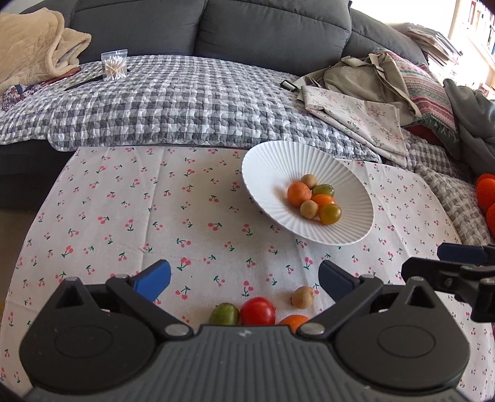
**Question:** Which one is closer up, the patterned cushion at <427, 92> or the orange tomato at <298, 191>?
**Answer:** the orange tomato

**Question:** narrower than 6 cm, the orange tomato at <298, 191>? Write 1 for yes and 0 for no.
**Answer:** 1

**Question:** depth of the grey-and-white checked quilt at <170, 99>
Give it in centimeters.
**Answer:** 40.2 cm

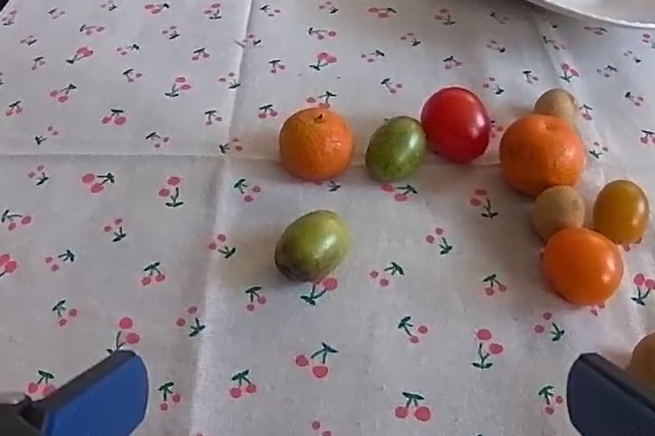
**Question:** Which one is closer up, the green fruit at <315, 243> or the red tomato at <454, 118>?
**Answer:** the green fruit

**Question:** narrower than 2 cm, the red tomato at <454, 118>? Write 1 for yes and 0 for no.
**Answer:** 0

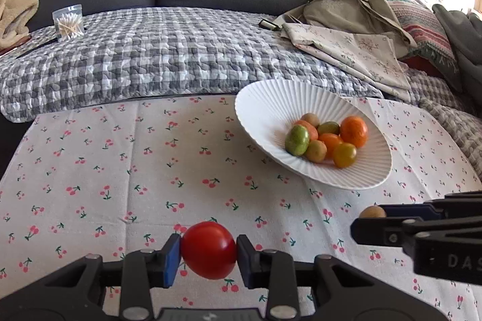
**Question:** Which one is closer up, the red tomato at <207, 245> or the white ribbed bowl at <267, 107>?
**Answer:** the red tomato

